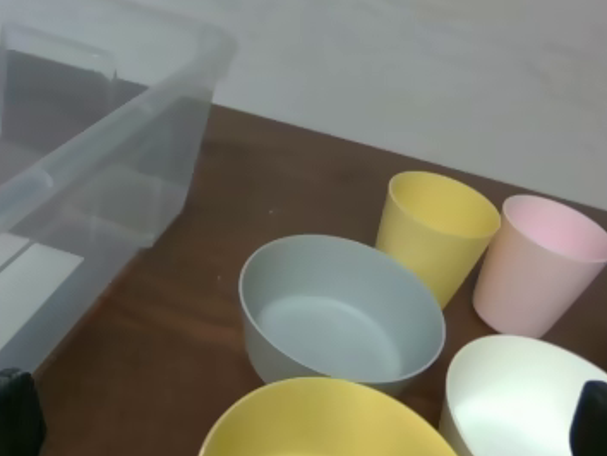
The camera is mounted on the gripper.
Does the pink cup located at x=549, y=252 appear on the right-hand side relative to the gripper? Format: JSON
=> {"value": true}
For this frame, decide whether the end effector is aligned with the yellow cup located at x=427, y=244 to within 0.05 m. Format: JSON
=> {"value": false}
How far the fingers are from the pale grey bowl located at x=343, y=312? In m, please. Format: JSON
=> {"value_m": 0.28}
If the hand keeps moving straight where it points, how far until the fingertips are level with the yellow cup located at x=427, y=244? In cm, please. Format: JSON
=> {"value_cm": 23}
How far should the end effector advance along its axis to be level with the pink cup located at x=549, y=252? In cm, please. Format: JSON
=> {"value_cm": 23}
